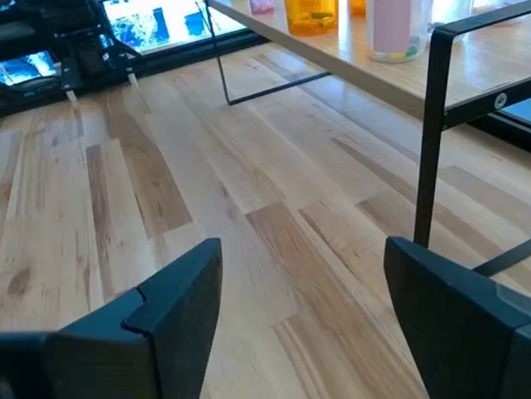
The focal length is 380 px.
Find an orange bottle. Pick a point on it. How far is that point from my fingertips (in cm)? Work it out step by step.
Where the fingertips would meet: at (310, 252), depth: about 10.9 cm
Orange bottle: at (321, 13), depth: about 27.7 cm
Ahead = object depth - fingertip depth = 27.7 - 10.9 = 16.8 cm
Right of the fingertips: about 2.5 cm
Down from the fingertips: about -14.4 cm
Straight-line distance = sqrt(ahead^2 + right^2 + down^2) = sqrt(16.8^2 + 2.5^2 + (-14.4)^2) = 22.3 cm
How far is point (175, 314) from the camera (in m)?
0.07
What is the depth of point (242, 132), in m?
0.48
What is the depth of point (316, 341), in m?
0.25
